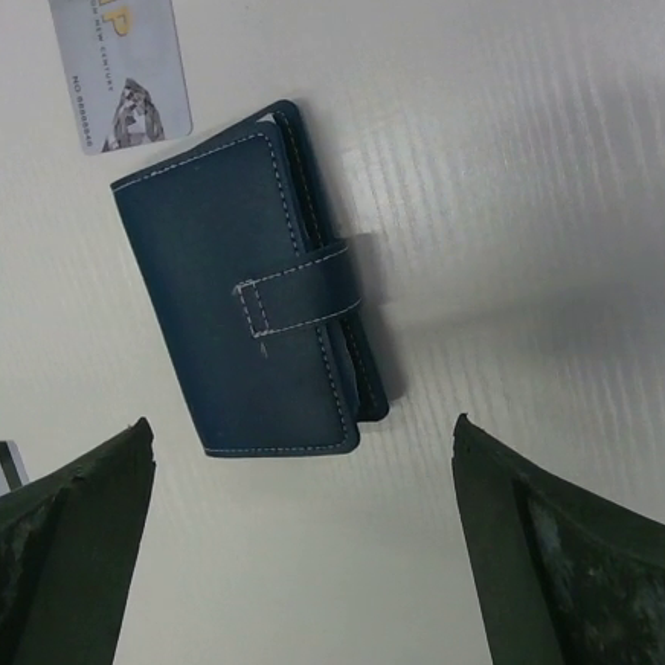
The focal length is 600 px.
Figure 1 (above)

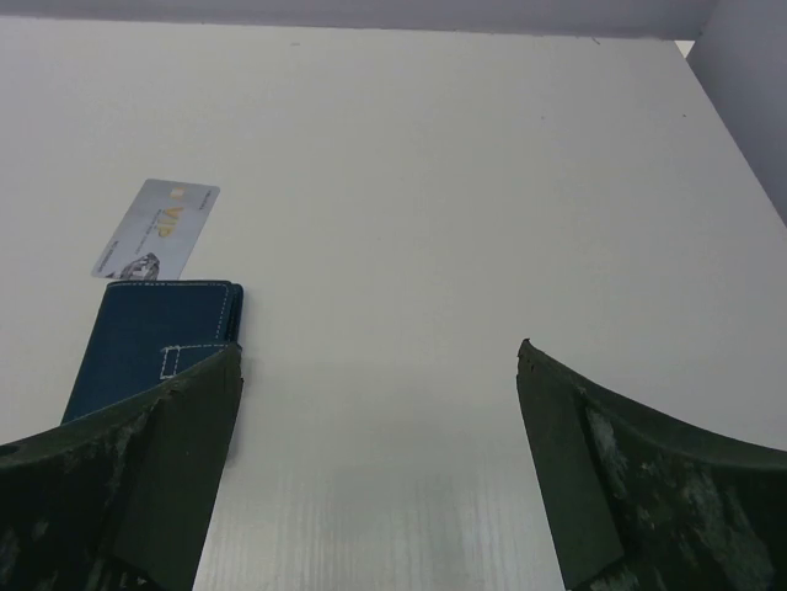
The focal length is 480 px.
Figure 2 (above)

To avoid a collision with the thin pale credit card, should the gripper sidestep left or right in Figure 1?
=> Right.
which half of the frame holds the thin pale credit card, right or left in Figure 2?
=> Left.
